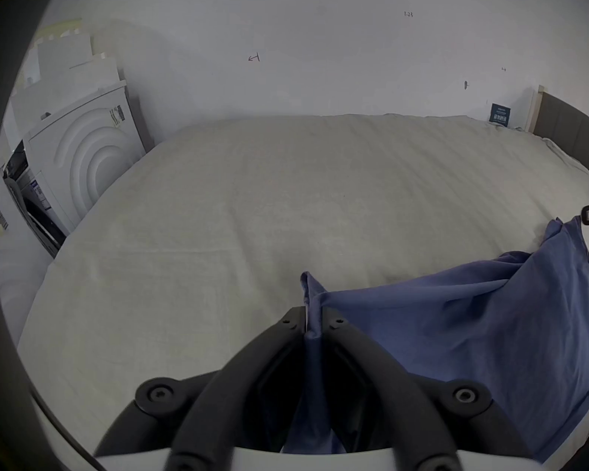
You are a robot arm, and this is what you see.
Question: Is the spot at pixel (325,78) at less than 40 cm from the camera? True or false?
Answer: false

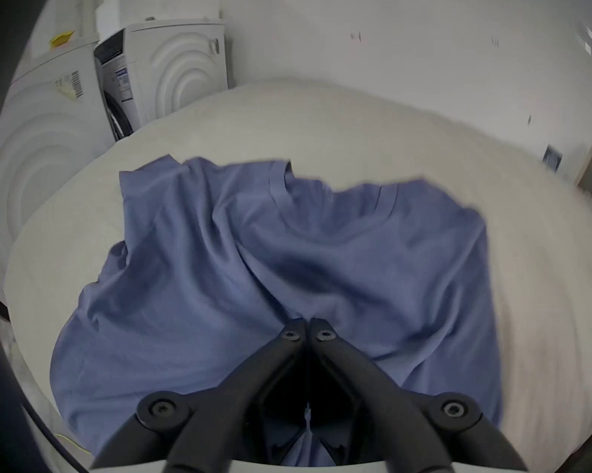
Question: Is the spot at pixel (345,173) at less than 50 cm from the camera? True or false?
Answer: true

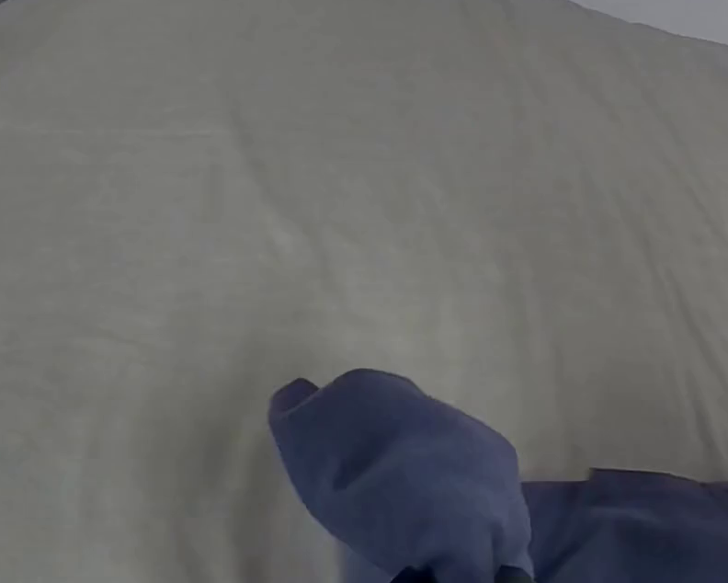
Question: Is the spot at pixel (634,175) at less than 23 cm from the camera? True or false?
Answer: false

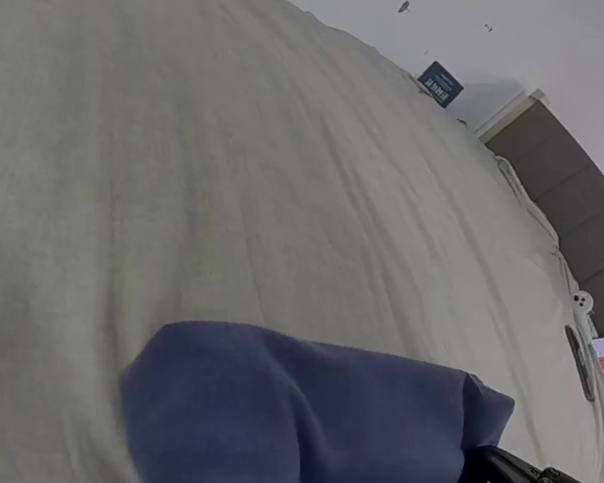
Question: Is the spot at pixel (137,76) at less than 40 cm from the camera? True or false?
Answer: true

